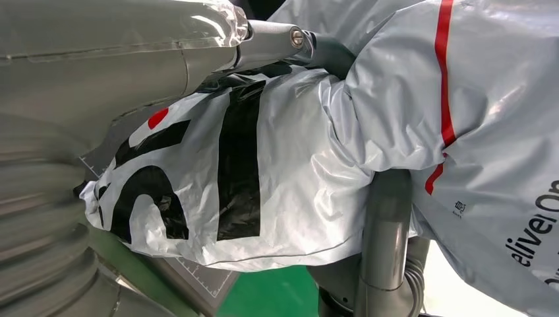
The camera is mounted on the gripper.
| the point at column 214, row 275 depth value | 13.2 inches |
